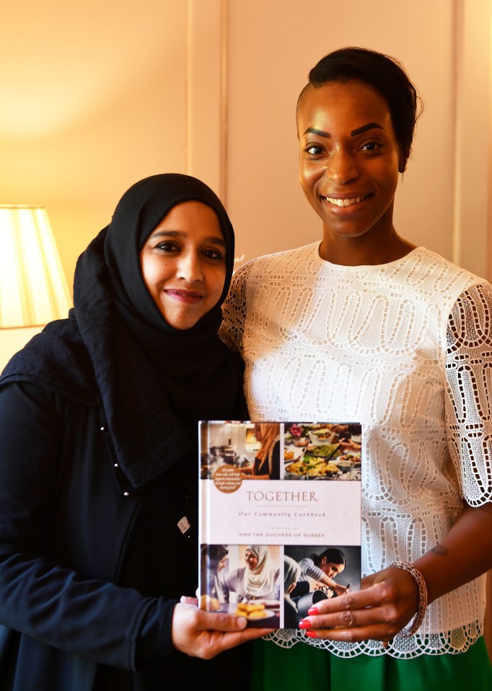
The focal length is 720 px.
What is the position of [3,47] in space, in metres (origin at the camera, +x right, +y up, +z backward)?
(-0.68, 0.84, -2.03)

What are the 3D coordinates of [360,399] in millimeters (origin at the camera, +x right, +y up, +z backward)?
(213, -101, -1335)

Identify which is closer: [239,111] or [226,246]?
[226,246]

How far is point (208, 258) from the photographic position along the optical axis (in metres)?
1.39

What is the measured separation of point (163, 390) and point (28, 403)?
0.81 feet

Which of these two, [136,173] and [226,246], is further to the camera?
[136,173]

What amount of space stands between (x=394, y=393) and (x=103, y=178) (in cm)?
119

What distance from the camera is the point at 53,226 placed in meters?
2.11

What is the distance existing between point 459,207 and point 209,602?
146cm

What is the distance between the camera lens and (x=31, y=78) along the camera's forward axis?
2.05 m

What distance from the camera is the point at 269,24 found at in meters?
2.11

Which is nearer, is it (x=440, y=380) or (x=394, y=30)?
(x=440, y=380)

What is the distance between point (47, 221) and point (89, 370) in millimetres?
769

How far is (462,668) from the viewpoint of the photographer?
4.50 feet

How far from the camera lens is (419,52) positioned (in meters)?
2.09

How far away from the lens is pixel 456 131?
2105mm

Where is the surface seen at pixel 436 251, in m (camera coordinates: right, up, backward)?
(0.57, 0.28, -2.15)

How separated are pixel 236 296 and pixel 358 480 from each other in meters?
0.70

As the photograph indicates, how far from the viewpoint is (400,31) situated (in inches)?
82.3

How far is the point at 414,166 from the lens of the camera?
6.97 ft

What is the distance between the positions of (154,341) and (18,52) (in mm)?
1177
